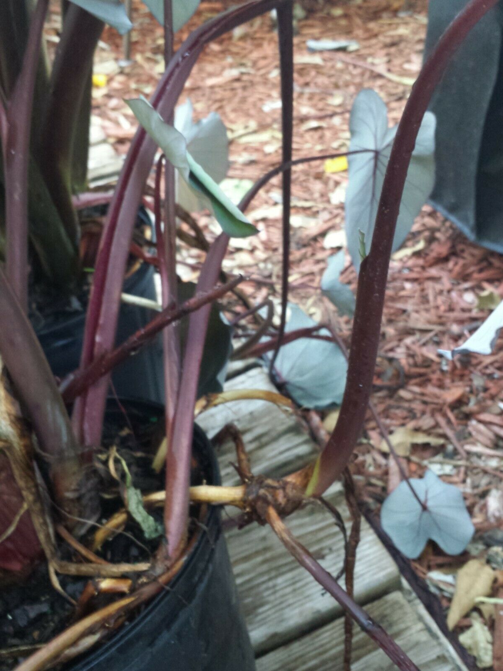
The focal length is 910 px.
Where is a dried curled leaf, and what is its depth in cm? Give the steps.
Location: (469, 589)
Edges: (449, 627), (484, 562)
Apparent size = sqrt((484 - 449)^2 + (627 - 562)^2) = 74 px
True size ≈ 9.5 cm
Depth = focal length * true size / apparent size = 910 * 9.5 / 74 = 116.8 cm
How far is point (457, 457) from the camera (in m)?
1.341
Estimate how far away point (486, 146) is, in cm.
159.6
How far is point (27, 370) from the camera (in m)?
0.849
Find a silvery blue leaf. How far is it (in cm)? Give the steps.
Location: (376, 168)
Edges: (357, 268), (377, 94)
Apparent size = sqrt((377 - 357)^2 + (268 - 94)^2) = 175 px
True size ≈ 19.5 cm
Depth = focal length * true size / apparent size = 910 * 19.5 / 175 = 101.4 cm
